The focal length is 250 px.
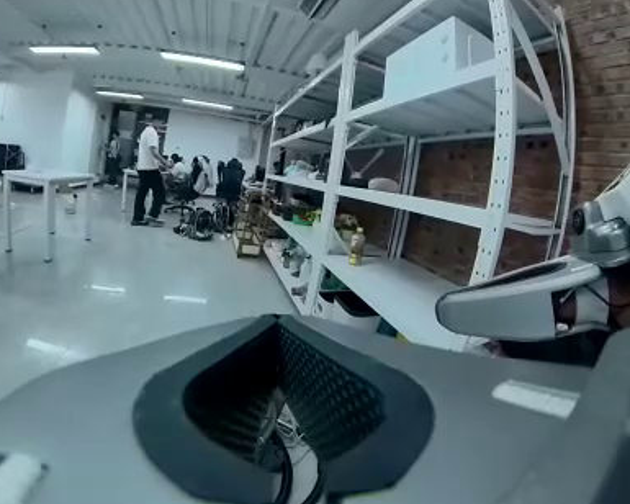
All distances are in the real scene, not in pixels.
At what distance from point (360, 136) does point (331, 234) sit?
62.2cm

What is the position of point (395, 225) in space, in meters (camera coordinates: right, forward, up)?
(0.569, 1.741, 0.179)

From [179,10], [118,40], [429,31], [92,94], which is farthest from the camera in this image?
[92,94]

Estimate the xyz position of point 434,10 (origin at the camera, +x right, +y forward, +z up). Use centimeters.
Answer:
(56.4, 71.5, 98.1)

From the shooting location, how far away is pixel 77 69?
2.812 m

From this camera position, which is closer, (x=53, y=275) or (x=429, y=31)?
(x=429, y=31)

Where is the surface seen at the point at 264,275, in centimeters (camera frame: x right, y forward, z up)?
(-51.2, 252.6, -25.1)

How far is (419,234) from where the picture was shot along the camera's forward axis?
5.363 ft

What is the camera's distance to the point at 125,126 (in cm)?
399.6

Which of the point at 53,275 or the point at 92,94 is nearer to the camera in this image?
the point at 53,275

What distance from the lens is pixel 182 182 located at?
13.492ft

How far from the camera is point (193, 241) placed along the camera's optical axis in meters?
3.039

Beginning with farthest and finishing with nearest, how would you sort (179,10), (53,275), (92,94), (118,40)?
(92,94) → (118,40) → (179,10) → (53,275)

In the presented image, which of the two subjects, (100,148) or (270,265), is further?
(100,148)

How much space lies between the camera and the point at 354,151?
2.203 meters

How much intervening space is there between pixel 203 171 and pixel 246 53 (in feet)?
7.361

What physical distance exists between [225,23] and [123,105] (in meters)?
3.551

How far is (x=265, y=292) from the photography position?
2.193 metres

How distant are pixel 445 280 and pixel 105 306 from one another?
213.6 cm

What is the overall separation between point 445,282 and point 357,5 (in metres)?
2.237

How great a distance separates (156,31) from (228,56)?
1210 mm

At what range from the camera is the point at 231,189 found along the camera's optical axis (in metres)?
4.863

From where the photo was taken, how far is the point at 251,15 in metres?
2.001
